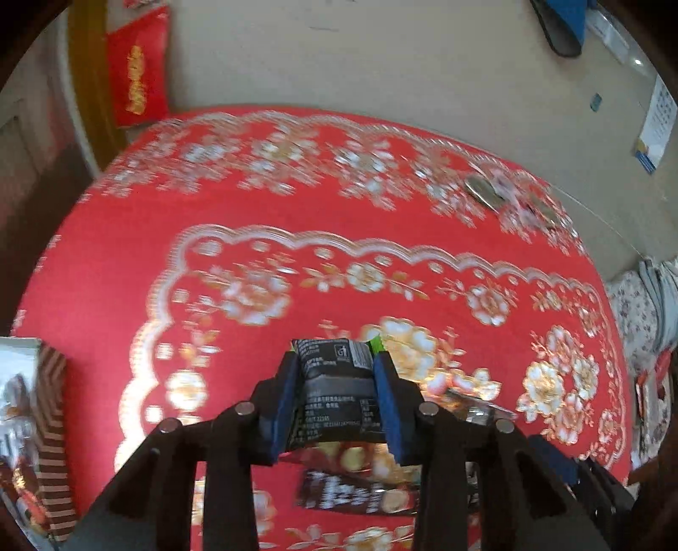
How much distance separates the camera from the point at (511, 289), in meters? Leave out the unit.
0.222
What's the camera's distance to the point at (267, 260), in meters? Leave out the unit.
0.197
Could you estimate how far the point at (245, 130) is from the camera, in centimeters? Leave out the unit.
30.4
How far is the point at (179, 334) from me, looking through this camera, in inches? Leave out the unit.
6.2
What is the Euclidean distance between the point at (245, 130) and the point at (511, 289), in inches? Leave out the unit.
15.4
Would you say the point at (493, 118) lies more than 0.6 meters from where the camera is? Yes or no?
No
